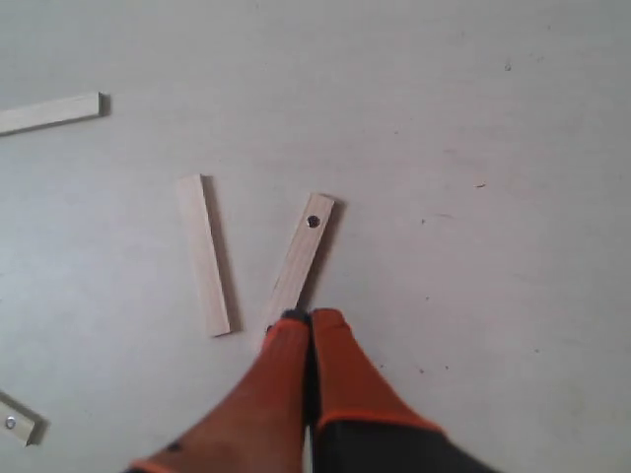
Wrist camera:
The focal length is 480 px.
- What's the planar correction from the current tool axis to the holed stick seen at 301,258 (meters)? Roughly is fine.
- left 0.01 m, then down 0.06 m
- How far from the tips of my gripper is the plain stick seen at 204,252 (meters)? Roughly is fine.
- about 0.22 m
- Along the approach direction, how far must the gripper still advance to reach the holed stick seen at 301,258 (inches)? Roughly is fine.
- about 7 in
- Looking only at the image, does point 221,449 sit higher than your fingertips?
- no
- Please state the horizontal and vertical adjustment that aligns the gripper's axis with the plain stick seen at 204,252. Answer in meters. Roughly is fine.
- left 0.07 m, then down 0.07 m
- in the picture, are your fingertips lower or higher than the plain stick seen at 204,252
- lower
